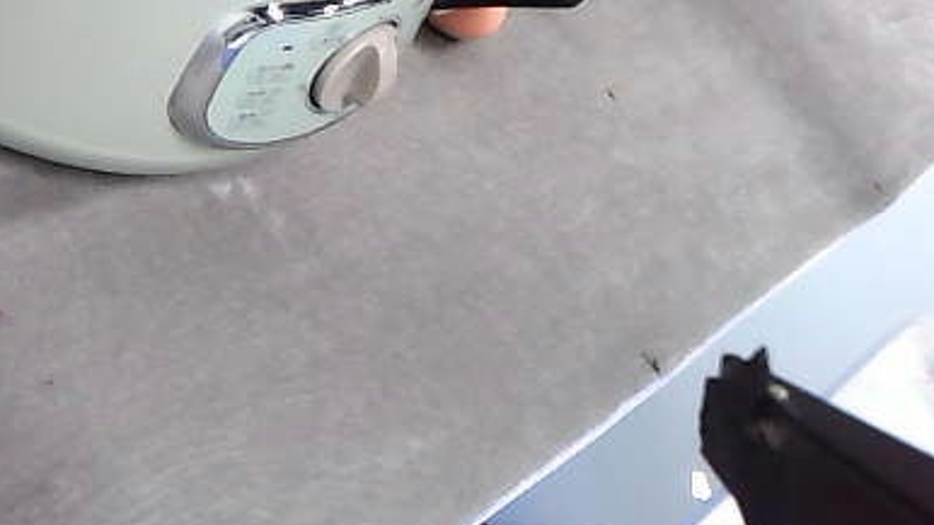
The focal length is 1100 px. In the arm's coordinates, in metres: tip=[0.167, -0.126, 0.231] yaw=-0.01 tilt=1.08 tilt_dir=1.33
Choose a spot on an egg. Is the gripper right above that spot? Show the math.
Egg: at (470, 27)
Spot straight below the gripper: below the picture
Error right in the picture ≈ 0.161 m
Error up in the picture ≈ 0.334 m
Picture right, in the arm's axes = (cos(yaw), sin(yaw)) = (cos(-0.01), sin(-0.01)) = (1.000, -0.010)
Picture up, in the arm's axes = (-sin(yaw), cos(yaw)) = (0.010, 1.000)
Move = error right · picture right + error up · picture up = 0.161 · (1.000, -0.010) + 0.334 · (0.010, 1.000) = (0.164, 0.332) m
Goal = tip + move = (0.167, -0.126) + (0.164, 0.332) = (0.331, 0.206) m
Length of the move = √(0.164² + 0.332²) = 0.370 m
Lined up (within 0.02 m)? 0.370 ≥ 0.02, so no
